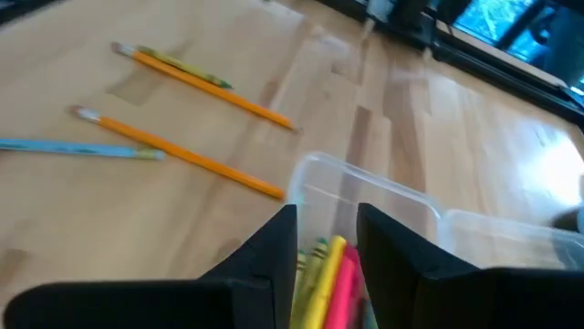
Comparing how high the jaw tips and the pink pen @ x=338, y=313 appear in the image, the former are higher.
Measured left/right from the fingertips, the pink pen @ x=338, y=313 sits 0.013m to the right.
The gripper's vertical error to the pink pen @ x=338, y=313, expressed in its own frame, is 0.088m down.
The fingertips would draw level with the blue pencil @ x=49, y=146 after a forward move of 0.091m.
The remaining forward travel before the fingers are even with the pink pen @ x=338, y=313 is 0.038m.
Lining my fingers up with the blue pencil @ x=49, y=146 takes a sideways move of 0.176m to the left.
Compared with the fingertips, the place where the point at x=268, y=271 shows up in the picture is lower.
